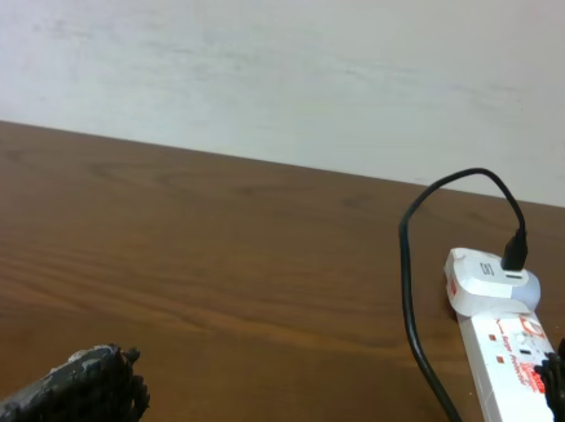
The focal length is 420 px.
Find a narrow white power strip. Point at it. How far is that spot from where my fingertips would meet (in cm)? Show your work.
Where the fingertips would meet: pixel (330, 384), depth ≈ 9.5 cm
Narrow white power strip: pixel (494, 294), depth ≈ 34.1 cm
Forward = object depth - fingertip depth = 34.1 - 9.5 = 24.6 cm
Right of the fingertips ≈ 13.3 cm
Down from the fingertips ≈ 1.8 cm
Total distance = √(forward² + right² + down²) = √(24.6² + 13.3² + 1.8²) = 28.0 cm
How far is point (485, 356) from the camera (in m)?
0.309
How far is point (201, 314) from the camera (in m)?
0.343
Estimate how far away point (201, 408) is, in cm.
26.9
